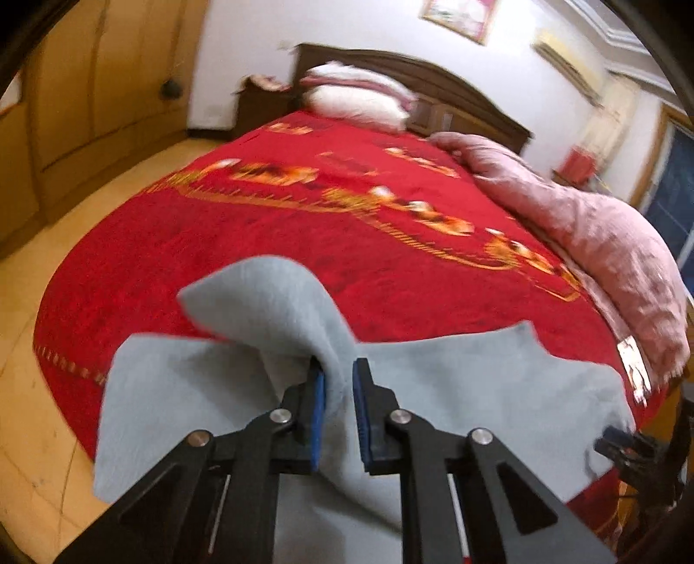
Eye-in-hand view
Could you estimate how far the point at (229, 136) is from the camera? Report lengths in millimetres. approximately 1917 mm
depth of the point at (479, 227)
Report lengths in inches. approximately 19.2 in
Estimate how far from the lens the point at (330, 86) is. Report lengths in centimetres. approximately 114.0 cm
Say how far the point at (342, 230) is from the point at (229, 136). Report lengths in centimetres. approximately 229.9 cm
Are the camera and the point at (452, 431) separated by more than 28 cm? nope
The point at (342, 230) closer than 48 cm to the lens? yep
